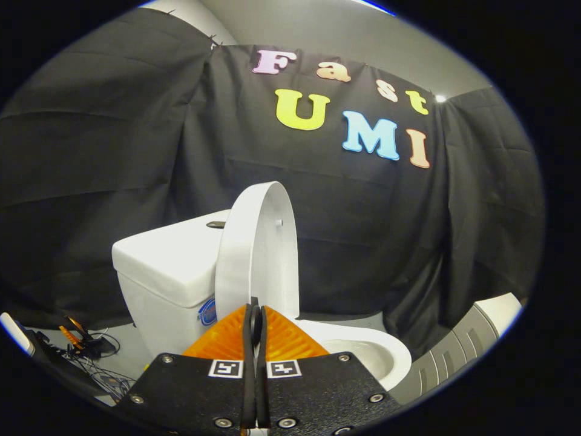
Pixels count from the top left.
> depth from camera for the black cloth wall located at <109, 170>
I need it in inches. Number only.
21.0
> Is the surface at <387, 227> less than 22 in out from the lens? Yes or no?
no
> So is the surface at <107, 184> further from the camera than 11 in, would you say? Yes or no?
yes
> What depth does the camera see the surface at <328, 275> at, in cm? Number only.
105.3
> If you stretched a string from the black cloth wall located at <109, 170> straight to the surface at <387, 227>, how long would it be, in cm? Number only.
140.1
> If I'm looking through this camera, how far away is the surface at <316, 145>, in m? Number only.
1.006
